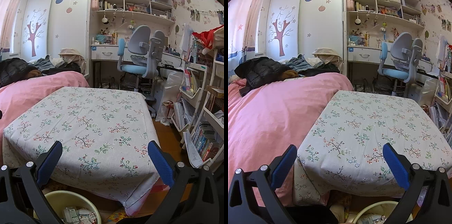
estimated depth of the point at (61, 197) = 247 mm
the low table at (91, 123) distance to camera = 328 mm
camera proximity the pale yellow trash bin at (64, 198) vs the blue desk chair at (140, 58) = the pale yellow trash bin
